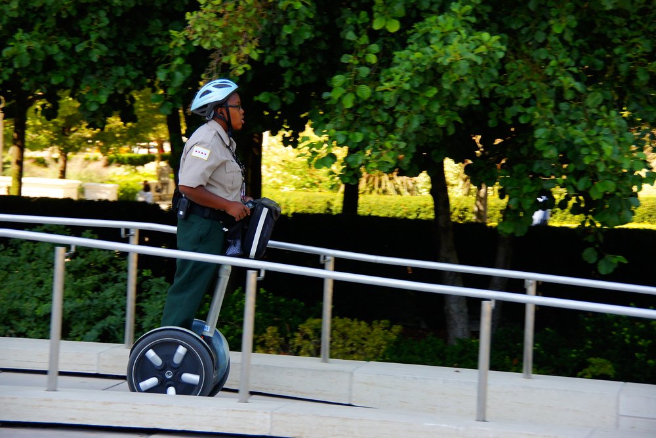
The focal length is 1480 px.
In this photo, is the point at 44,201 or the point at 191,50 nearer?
the point at 191,50

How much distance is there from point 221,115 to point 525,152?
9.97 ft

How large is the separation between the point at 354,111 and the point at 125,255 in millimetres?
3405

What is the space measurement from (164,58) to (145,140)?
19048mm

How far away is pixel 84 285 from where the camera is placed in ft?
37.5

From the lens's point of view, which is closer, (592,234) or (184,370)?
(184,370)

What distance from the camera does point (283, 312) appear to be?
13.3m

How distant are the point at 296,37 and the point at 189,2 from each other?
7.54 ft

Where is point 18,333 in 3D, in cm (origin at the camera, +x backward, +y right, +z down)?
(-1098, -230, 85)

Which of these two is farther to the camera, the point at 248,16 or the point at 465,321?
the point at 465,321

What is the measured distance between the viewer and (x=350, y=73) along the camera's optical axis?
983 cm

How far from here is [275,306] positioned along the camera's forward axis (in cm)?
1377

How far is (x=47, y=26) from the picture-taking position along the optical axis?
432 inches

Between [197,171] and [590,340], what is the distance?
5.70 meters

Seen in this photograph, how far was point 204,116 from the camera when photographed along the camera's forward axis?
818 centimetres

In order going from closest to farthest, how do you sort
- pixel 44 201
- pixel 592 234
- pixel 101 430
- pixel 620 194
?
pixel 101 430
pixel 620 194
pixel 592 234
pixel 44 201

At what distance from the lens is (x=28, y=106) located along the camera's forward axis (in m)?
15.9

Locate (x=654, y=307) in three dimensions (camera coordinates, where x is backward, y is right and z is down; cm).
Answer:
(-1495, 330, 90)

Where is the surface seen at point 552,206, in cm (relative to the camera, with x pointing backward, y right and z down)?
(-1070, 163, -9)

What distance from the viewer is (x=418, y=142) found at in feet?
31.5

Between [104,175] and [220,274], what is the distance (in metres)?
59.0

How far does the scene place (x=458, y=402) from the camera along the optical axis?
852 cm

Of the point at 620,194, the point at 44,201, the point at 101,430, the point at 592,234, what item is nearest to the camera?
the point at 101,430
